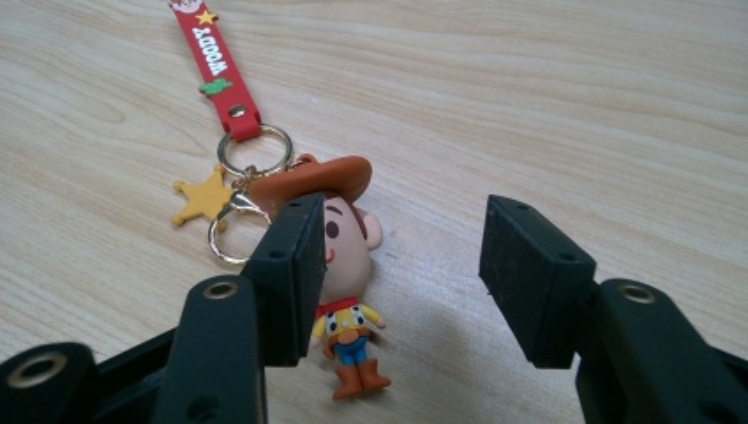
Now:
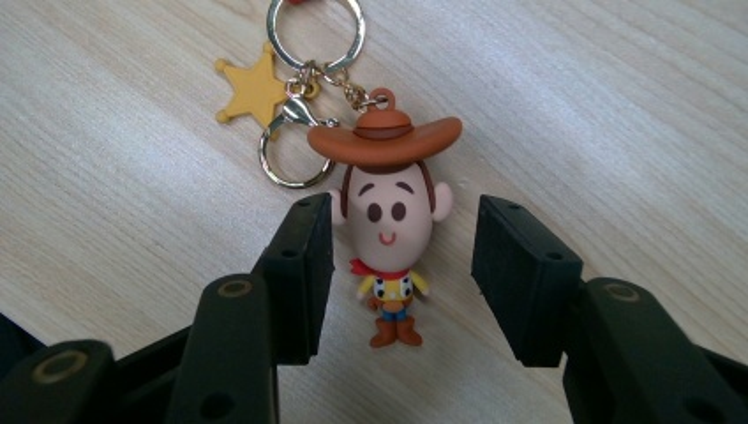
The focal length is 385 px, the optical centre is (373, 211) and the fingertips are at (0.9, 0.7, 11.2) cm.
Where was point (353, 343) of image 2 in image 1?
[313, 412]
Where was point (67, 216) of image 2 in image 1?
out of view
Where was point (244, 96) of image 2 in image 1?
[197, 202]
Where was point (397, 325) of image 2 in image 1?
[360, 369]
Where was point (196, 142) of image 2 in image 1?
[150, 246]
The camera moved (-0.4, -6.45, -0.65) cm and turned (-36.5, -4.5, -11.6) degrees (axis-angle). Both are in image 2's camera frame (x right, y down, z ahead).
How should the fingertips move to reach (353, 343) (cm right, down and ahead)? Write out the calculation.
Same point in image 1: (313, 412)
Lens distortion: small
Without the rotation = (313, 412) rotated by (36.5, 4.5, 11.6) degrees = (338, 140)
Shift in y = 140 - 343 = -203 px
Pixels from centre = 140 - 211 = -71 px
Depth = (focal length · move down - pixels from centre · move ahead) / shift = (385 · (-6.45) - (-71) · (-0.65)) / (-203) = (-2483.25 - 46.15) / (-203) = -2529.4 / (-203) = 12.5 cm
Right of the camera = (x - centre x) · depth / focal length = (353 - 373) · 12.5 / 385 = -0.6 cm
Down from the camera = (y - centre y) · depth / focal length = (343 - 211) · 12.5 / 385 = 4.3 cm
Offset = (right, down, depth) - fingertips = (-0.6, 4.3, 12.5) - (0.9, 0.7, 11.2) = (-1.5, 3.6, 1.3) cm
Between the fingers? no
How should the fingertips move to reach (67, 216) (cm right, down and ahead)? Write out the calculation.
Same point in image 1: out of view, so can't triangulate
Depth ≈ 12.9 cm
Right of the camera ≈ -10.4 cm
Down from the camera ≈ 0.2 cm
Offset = (right, down, depth) - fingertips = (-10.4, 0.2, 12.9) - (0.9, 0.7, 11.2) = (-11.3, -0.5, 1.7) cm
Between the fingers? no
